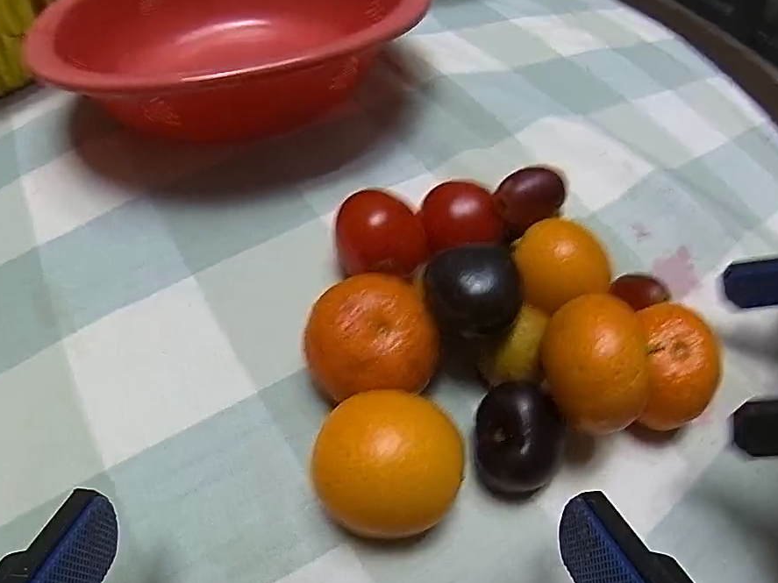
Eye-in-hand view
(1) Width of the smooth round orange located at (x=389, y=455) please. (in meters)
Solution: ~0.036m
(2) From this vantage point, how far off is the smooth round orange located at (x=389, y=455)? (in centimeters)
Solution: ~12.0cm
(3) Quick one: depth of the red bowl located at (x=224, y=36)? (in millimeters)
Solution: ~280mm
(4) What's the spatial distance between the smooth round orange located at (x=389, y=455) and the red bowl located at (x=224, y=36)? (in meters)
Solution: ~0.274m
